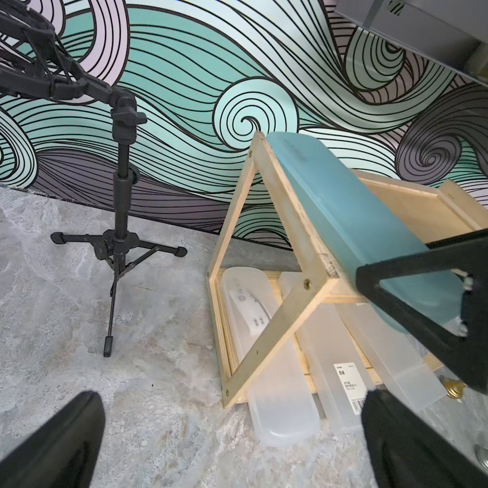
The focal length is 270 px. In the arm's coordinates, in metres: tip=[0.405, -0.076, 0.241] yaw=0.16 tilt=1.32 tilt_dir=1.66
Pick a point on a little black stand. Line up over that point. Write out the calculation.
Little black stand: pixel (120, 202)
Spot straight below the gripper: below the picture
Gap right in the picture ~ -0.099 m
Gap up in the picture ~ 0.215 m
Picture right, in the arm's axes = (cos(yaw), sin(yaw)) = (cos(0.16), sin(0.16)) = (0.987, 0.159)
Picture up, in the arm's axes = (-sin(yaw), cos(yaw)) = (-0.159, 0.987)
Move = gap right * picture right + gap up * picture up = -0.099 * (0.987, 0.159) + 0.215 * (-0.159, 0.987) = (-0.132, 0.196) m
New position = tip + move = (0.405, -0.076) + (-0.132, 0.196) = (0.273, 0.120) m
Distance to move = sqrt((-0.132)**2 + 0.196**2) = 0.236 m
Already lined up (within 0.02 m)? 0.236 >= 0.02, so no
